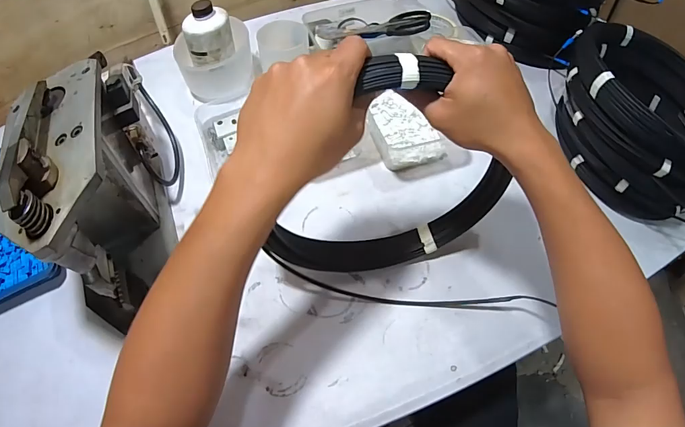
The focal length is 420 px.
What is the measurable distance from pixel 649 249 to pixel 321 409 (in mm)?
523

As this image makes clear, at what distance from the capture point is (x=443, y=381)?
1.425 ft

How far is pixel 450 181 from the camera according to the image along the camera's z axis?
57.6 cm

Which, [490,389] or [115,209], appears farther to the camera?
[490,389]

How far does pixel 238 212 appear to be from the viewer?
0.907 feet

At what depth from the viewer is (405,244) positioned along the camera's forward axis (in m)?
0.519

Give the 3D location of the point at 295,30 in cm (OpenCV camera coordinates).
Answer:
(-8.1, -30.8, 64.6)

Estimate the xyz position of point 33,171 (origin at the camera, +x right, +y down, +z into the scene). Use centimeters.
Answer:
(-27.2, -4.2, 28.9)

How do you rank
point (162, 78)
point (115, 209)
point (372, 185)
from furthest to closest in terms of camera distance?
point (162, 78) > point (372, 185) > point (115, 209)

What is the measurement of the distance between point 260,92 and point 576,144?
489 mm

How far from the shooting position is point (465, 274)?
505 mm

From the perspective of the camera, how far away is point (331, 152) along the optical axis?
28.9 cm

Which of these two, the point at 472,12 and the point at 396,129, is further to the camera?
the point at 472,12

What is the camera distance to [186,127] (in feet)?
2.093

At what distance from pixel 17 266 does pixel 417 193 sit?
2.006ft

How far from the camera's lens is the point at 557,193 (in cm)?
29.5

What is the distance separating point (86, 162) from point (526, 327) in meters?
0.512

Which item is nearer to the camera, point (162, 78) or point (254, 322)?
point (254, 322)

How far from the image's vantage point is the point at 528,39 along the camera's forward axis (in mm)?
631

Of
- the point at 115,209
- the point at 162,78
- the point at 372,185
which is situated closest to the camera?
the point at 115,209

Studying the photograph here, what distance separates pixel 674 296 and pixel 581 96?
1181 millimetres

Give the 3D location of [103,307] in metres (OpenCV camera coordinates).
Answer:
(-0.313, 0.117, 0.467)

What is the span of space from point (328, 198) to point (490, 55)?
1.044 feet
